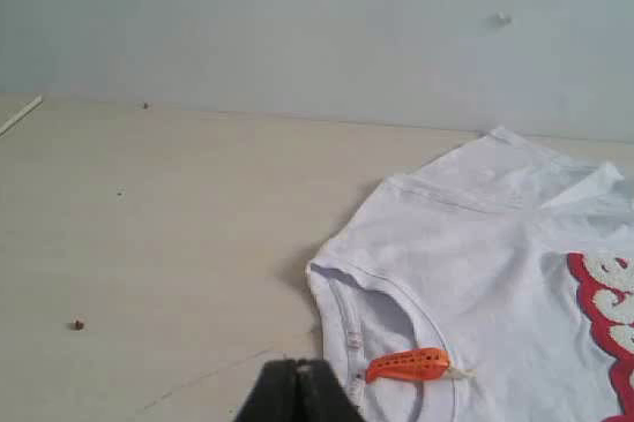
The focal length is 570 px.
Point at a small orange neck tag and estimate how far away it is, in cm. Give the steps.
Location: (408, 364)
Edges: (365, 370), (452, 363)
Size in the image = √((452 − 365)² + (370 − 363)²) = 87 px
Real size ≈ 5.1 cm
Distance = focal length × real size ÷ size in the image = 570 × 5.1 ÷ 87 = 33.4 cm
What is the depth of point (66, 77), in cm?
67.6
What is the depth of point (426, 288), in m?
0.421
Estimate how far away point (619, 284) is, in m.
0.426
